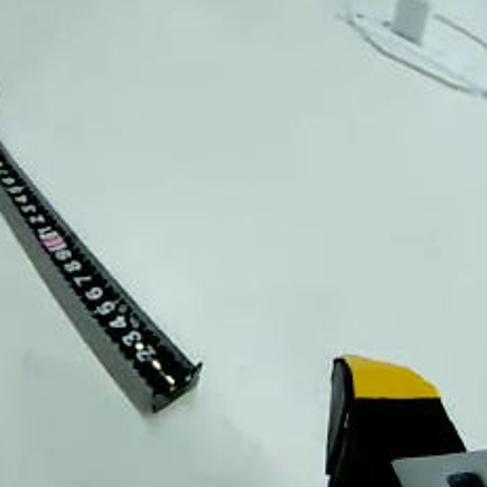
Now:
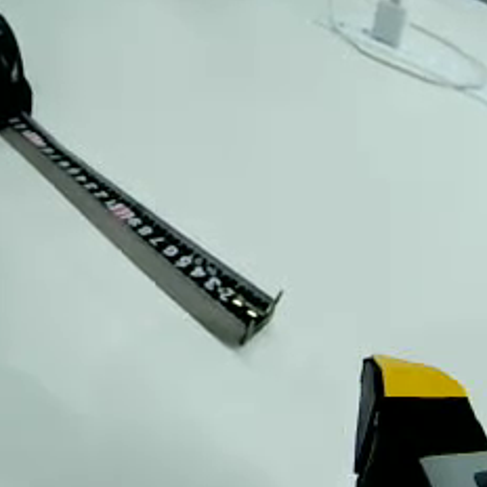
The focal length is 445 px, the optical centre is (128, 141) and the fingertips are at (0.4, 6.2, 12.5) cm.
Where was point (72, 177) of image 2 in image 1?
[12, 197]
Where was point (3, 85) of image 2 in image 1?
out of view
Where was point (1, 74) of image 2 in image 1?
out of view
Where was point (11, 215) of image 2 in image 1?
out of view
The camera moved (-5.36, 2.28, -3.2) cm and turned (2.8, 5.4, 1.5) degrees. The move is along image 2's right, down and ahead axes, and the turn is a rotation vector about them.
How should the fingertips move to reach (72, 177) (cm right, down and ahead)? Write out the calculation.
Same point in image 1: (12, 197)
Lens distortion: small
Corrected for the turn = (12, 197) rotated by (-2.8, -5.4, -1.5) degrees = (-33, 225)
Parallax in x = -33 − 72 = -105 px
Pixels from centre = -33 − 128 = -161 px
Depth = (focal length × move right − pixels from centre × move ahead) ÷ parallax = (445 × (-5.36) − (-161) × (-3.2)) ÷ (-105) = (-2385.2 − 515.2) ÷ (-105) = -2900.4 ÷ (-105) = 27.6 cm
Right of the camera = (x − centre x) × depth ÷ focal length = (72 − 128) × 27.6 ÷ 445 = -3.5 cm
Down from the camera = (y − centre y) × depth ÷ focal length = (177 − 141) × 27.6 ÷ 445 = 2.2 cm
Offset = (right, down, depth) − fingertips = (-3.5, 2.2, 27.6) − (0.4, 6.2, 12.5) = (-3.9, -4.0, 15.1) cm
If I closed now, would that point be between the fingertips? no
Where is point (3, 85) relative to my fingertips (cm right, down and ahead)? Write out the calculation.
Same point in image 1: out of view, so can't triangulate
Depth by eye ≈ 31.6 cm
Right of the camera ≈ -9.2 cm
Down from the camera ≈ -4.1 cm
Offset = (right, down, depth) − fingertips = (-9.2, -4.1, 31.6) − (0.4, 6.2, 12.5) = (-9.6, -10.3, 19.1) cm
If I closed now, would that point be between the fingertips? no
